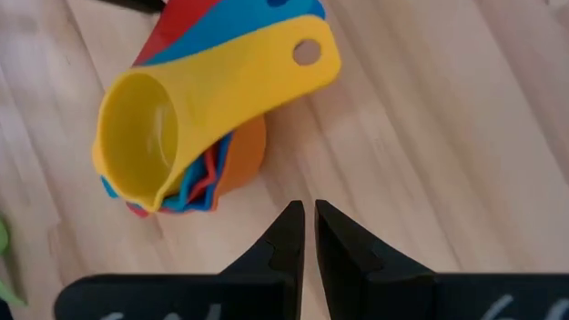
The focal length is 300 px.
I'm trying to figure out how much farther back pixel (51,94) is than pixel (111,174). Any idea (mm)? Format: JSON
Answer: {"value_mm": 137}
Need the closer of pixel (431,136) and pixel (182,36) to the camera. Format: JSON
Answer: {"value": "pixel (182,36)"}
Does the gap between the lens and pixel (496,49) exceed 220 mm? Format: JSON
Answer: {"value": false}
